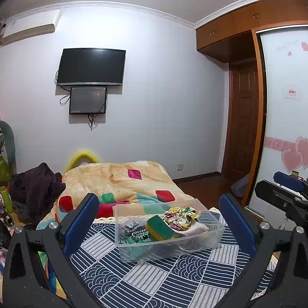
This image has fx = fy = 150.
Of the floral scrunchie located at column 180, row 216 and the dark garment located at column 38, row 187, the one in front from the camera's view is the floral scrunchie.
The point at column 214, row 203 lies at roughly 1.59 metres from the camera.
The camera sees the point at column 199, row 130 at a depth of 2.04 metres.
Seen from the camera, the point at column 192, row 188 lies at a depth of 1.98 metres.
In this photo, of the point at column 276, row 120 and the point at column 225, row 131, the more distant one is the point at column 225, row 131.
